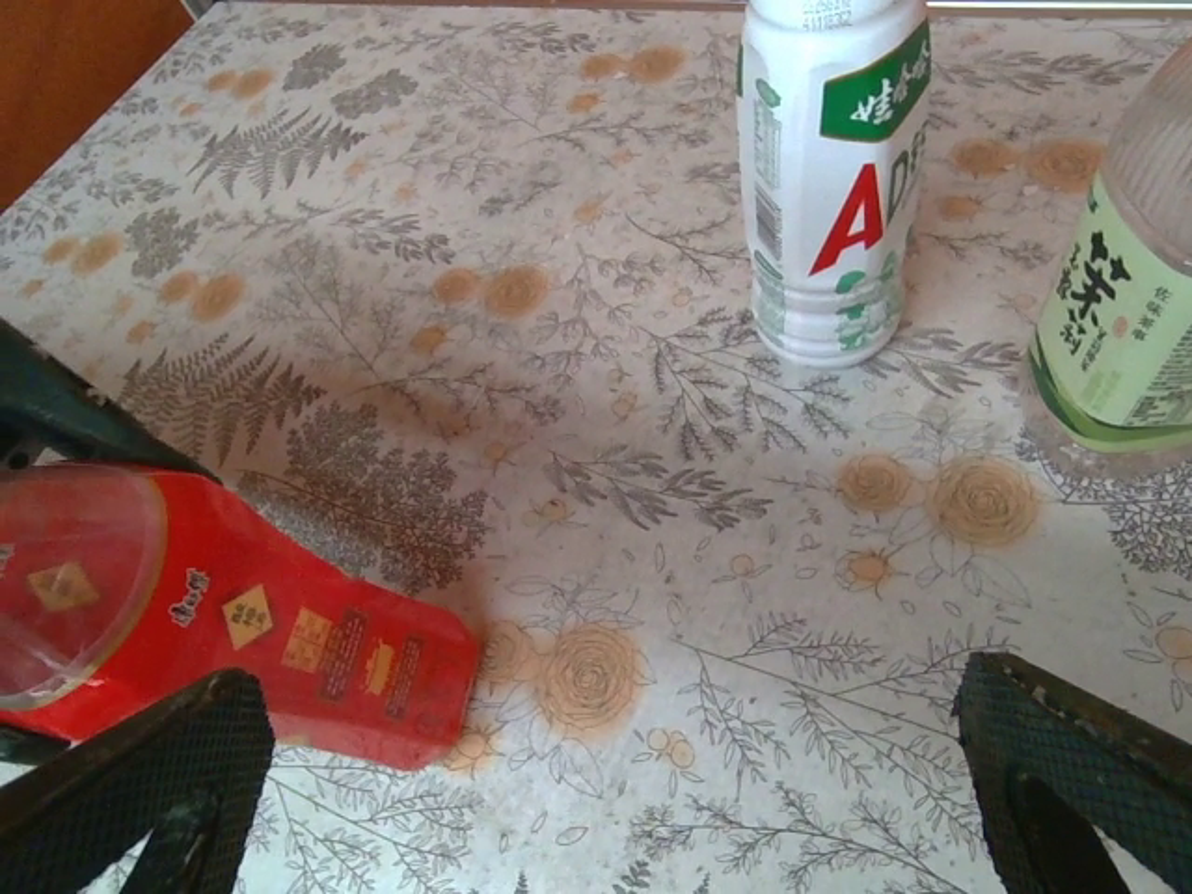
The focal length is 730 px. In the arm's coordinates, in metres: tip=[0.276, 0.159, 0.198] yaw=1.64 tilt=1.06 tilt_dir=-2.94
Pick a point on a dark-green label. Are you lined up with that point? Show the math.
Dark-green label: at (870, 101)
Going straight down, the gripper lands at: (742, 831)
Gap right in the image: about 0.072 m
Gap up in the image: about 0.180 m
Image right, in the arm's axes = (cos(yaw), sin(yaw)) = (cos(1.64), sin(1.64)) = (-0.069, 0.998)
Image up, in the arm's axes = (-sin(yaw), cos(yaw)) = (-0.998, -0.069)
Move = gap right * image right + gap up * image up = 0.072 * (-0.069, 0.998) + 0.180 * (-0.998, -0.069) = (-0.185, 0.059) m
Target = tip + move = (0.276, 0.159) + (-0.185, 0.059) = (0.091, 0.218) m
Distance to move = sqrt((-0.185)^2 + 0.059^2) = 0.194 m
Lined up (within 0.02 m)? 0.194 >= 0.02, so no
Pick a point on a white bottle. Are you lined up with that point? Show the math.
White bottle: at (833, 73)
Going straight down, the gripper lands at: (742, 831)
Gap right in the image: about 0.061 m
Gap up in the image: about 0.182 m
Image right, in the arm's axes = (cos(yaw), sin(yaw)) = (cos(1.64), sin(1.64)) = (-0.069, 0.998)
Image up, in the arm's axes = (-sin(yaw), cos(yaw)) = (-0.998, -0.069)
Move = gap right * image right + gap up * image up = 0.061 * (-0.069, 0.998) + 0.182 * (-0.998, -0.069) = (-0.186, 0.048) m
Target = tip + move = (0.276, 0.159) + (-0.186, 0.048) = (0.090, 0.207) m
Distance to move = sqrt((-0.186)^2 + 0.048^2) = 0.192 m
Lined up (within 0.02 m)? 0.192 >= 0.02, so no
